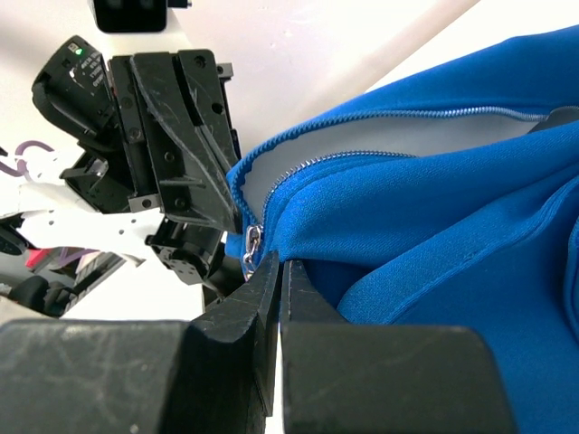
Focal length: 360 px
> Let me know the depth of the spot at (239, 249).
18.9 cm
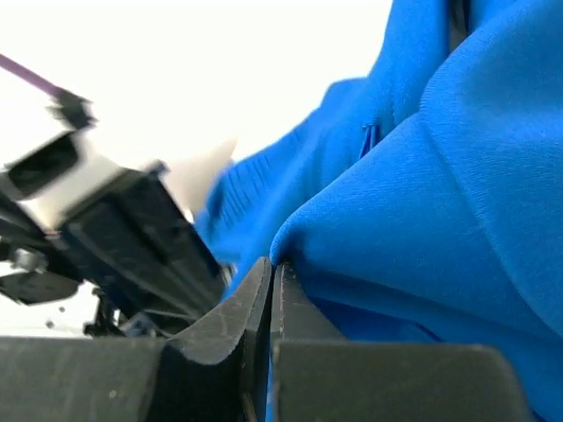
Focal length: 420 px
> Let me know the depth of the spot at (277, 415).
3.0 cm
